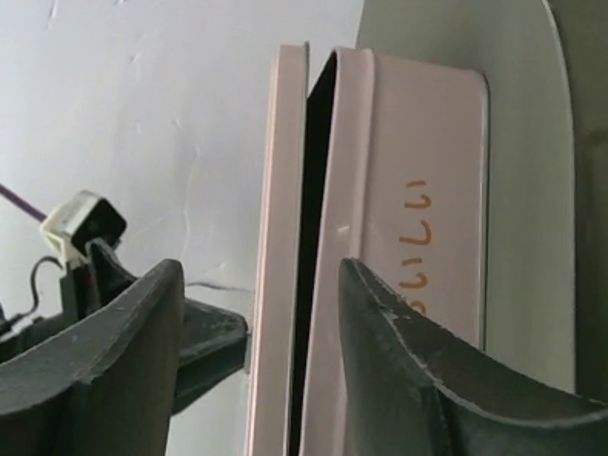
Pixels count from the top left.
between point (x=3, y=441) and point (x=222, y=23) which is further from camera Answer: Point (x=222, y=23)
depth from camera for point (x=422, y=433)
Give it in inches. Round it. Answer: 3in
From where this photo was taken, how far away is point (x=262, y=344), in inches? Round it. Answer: 7in
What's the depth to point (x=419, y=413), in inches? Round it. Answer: 3in
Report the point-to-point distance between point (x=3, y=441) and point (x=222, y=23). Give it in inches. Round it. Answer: 20in
